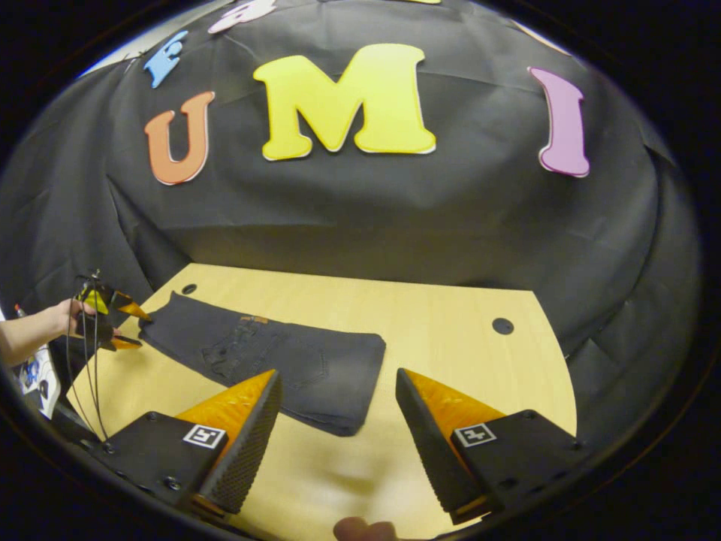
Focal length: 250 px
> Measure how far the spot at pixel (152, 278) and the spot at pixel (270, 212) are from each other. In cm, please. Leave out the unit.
70.4
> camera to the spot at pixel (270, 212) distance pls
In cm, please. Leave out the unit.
53.5
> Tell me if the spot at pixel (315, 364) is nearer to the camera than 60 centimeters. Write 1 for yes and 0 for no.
1
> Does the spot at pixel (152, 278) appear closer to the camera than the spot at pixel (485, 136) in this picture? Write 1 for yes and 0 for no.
0
